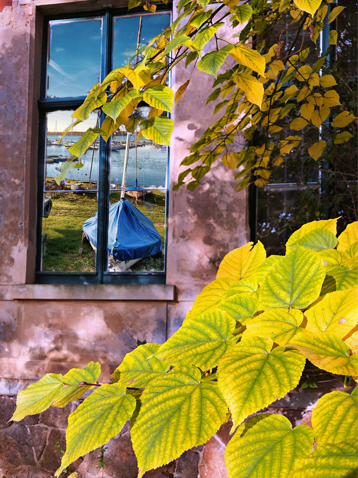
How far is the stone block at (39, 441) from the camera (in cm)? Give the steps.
Opposite edges: (32, 425), (37, 462)
True size: about 33.4 cm
Size in pixels = sqrt((37 - 32)^2 + (462 - 425)^2) = 37 px
Focal length: about 360 px
Distance from the camera = focal length * true size / size in pixels = 360 * 33.4 / 37 = 325.0 cm
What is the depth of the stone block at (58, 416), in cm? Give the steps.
Opposite edges: (40, 414), (77, 406)
True size: about 33.4 cm
Size in pixels = sqrt((77 - 40)^2 + (414 - 406)^2) = 38 px
Distance from the camera = focal length * true size / size in pixels = 360 * 33.4 / 38 = 316.4 cm
